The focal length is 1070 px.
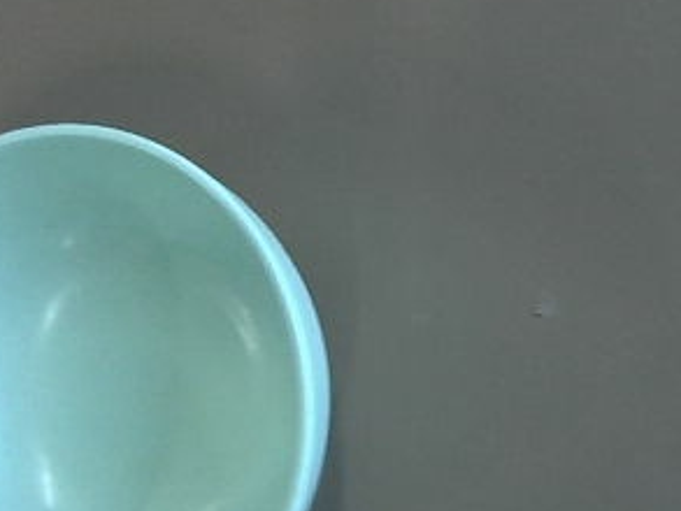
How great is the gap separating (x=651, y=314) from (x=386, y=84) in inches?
3.74

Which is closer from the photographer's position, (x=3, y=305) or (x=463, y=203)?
(x=463, y=203)

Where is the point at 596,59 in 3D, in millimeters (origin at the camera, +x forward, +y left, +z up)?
(276, -67, 52)

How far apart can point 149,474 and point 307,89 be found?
0.12m

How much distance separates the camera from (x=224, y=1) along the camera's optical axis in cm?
31.5

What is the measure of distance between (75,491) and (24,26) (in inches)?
5.57

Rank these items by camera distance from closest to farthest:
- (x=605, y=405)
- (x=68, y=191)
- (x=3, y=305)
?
1. (x=605, y=405)
2. (x=68, y=191)
3. (x=3, y=305)

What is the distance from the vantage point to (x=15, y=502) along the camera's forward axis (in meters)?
0.32

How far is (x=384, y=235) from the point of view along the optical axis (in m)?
0.30

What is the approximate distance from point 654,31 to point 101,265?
171 millimetres

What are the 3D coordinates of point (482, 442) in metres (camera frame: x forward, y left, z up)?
(0.286, -0.037, -0.049)

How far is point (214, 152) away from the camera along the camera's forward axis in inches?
12.47

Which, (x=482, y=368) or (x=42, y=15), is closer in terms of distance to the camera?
(x=482, y=368)

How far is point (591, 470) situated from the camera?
10.87 inches

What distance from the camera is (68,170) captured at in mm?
289

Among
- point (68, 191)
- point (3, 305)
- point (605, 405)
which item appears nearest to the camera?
point (605, 405)

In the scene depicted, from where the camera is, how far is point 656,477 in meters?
0.27

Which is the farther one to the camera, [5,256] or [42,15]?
[42,15]

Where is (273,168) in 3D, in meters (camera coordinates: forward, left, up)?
(0.310, 0.019, 0.025)

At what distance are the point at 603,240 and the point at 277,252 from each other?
85 mm

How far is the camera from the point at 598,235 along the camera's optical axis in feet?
0.91

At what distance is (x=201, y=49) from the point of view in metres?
0.32

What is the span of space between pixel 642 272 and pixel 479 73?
2.71 inches
